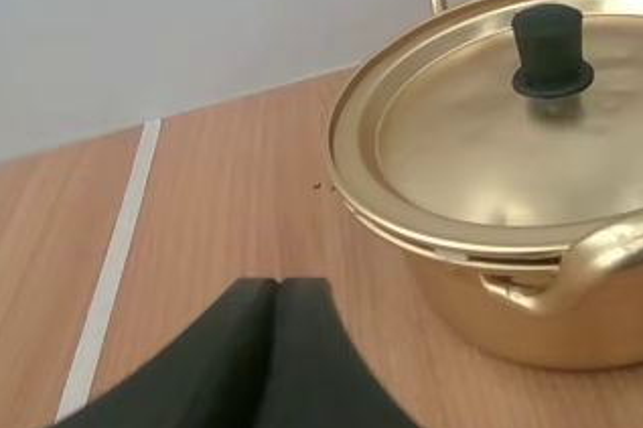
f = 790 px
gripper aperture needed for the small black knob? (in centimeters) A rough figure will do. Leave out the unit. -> 2
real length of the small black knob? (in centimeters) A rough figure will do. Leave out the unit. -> 3
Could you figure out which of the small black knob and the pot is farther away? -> small black knob
